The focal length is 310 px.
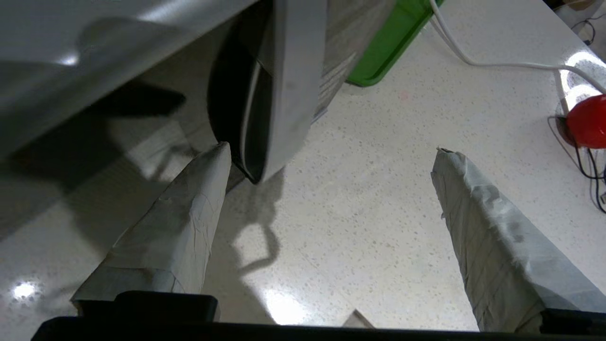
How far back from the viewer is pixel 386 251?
0.364 meters

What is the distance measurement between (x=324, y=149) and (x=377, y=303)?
0.190 meters

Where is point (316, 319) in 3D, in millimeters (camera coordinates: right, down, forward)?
(13, 159, 327)

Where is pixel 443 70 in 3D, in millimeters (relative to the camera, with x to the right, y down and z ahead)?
(208, -152, 452)

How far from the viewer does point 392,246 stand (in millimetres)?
367

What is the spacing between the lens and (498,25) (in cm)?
49.4

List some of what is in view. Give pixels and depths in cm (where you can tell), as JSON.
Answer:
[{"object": "white cable", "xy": [497, 64]}, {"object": "curved silver handle", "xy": [289, 85], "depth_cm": 11.8}]

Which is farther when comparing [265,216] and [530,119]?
[530,119]

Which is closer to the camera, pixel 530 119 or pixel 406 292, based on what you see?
pixel 406 292

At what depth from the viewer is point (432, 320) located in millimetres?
353

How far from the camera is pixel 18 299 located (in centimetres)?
27.3

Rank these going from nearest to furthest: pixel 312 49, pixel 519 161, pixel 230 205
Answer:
pixel 312 49, pixel 230 205, pixel 519 161

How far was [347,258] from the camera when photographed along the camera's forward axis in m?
0.351

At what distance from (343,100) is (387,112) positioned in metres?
0.064

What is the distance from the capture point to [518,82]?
471mm

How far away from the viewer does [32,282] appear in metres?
0.275

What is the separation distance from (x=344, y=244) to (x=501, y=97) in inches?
13.30

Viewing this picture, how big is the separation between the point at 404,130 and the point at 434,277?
19.2 cm
